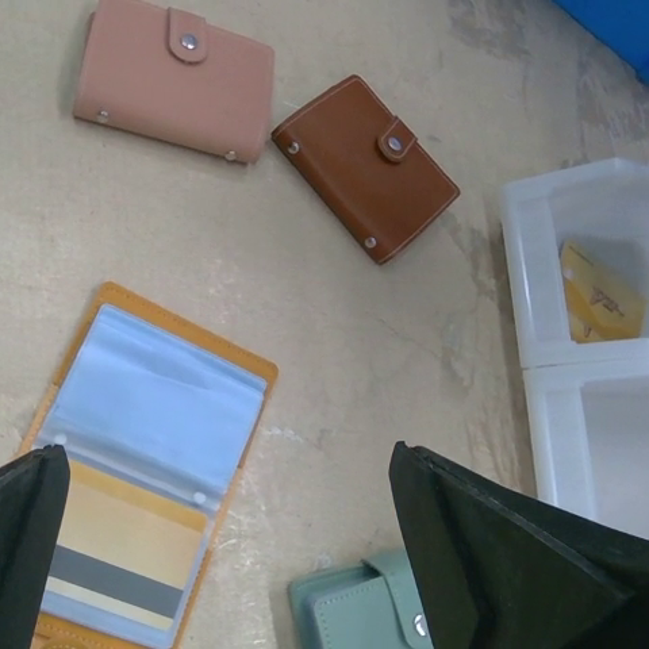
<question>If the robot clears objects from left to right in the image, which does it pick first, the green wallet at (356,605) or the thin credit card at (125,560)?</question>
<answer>the thin credit card</answer>
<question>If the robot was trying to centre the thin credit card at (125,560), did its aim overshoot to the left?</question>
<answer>no</answer>
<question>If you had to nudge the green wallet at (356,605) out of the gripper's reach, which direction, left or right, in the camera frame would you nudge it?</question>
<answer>right</answer>
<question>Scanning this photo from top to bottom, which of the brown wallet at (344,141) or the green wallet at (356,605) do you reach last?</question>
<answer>the green wallet</answer>
